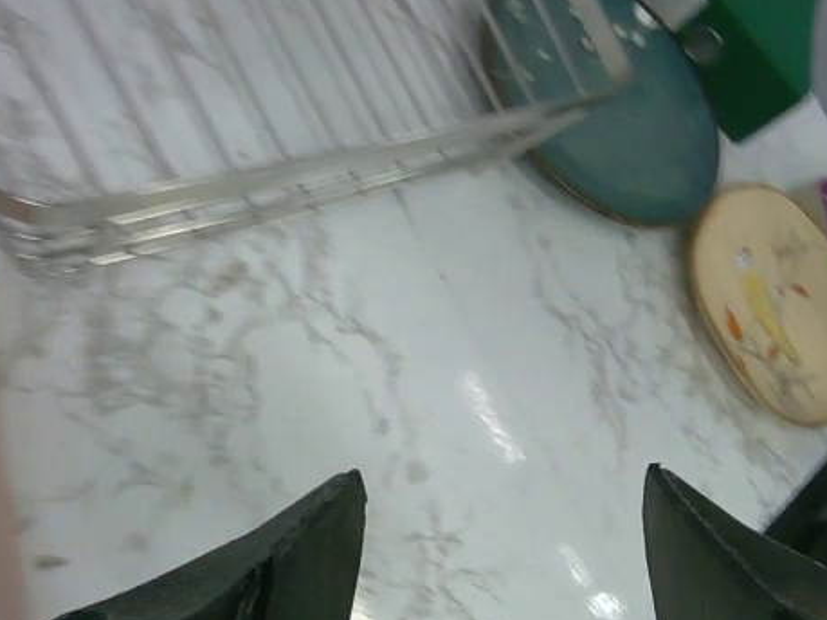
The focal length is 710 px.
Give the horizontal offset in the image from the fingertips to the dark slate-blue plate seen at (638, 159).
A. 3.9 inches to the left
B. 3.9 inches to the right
B.
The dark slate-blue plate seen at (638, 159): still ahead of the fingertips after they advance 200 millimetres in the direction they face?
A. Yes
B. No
A.
